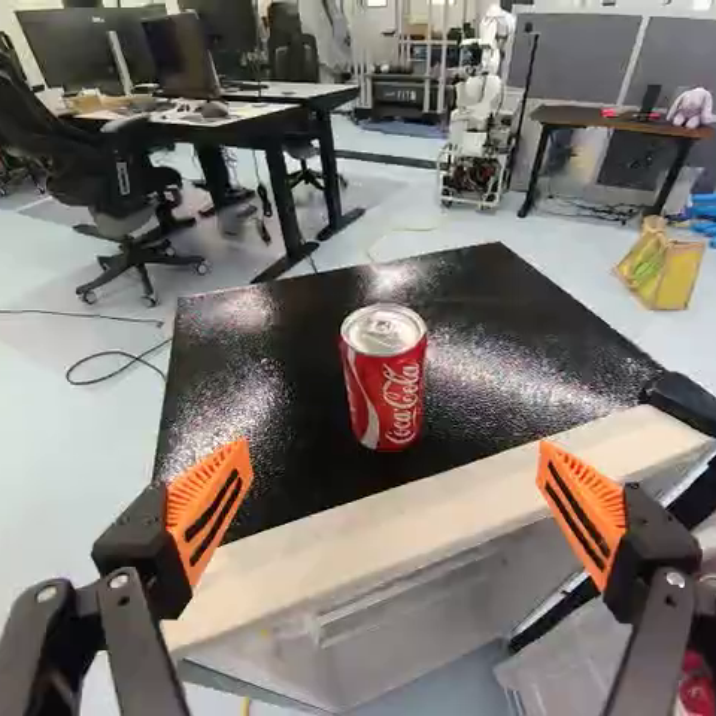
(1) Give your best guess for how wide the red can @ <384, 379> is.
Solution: Somewhere near 0.054 metres.
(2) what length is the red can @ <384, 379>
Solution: That's around 0.115 metres.
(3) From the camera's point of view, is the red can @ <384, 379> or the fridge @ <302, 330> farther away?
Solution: The fridge, it's more distant.
